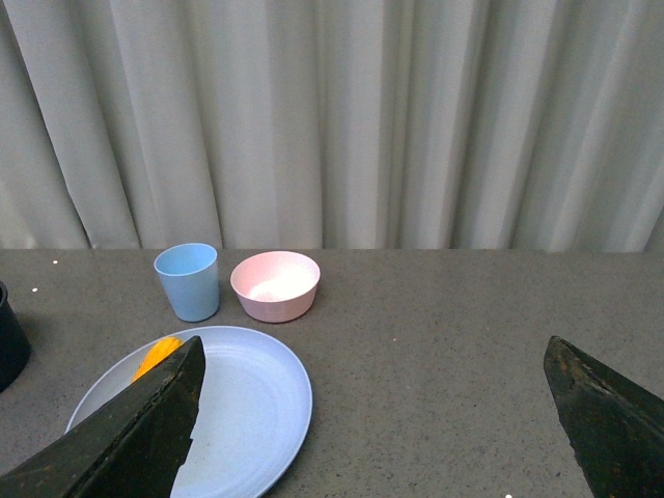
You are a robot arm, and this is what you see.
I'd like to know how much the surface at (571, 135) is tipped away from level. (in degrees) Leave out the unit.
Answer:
90
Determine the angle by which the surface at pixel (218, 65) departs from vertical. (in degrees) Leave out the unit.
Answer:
1
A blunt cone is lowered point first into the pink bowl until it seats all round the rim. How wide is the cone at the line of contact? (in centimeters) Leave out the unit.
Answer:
11.8
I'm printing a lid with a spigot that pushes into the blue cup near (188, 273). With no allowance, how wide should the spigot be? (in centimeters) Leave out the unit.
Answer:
7.5
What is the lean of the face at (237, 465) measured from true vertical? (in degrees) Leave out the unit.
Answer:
87
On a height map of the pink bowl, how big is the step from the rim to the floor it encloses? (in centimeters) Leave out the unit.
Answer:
4.4
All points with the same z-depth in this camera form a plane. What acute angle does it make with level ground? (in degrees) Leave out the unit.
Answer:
61
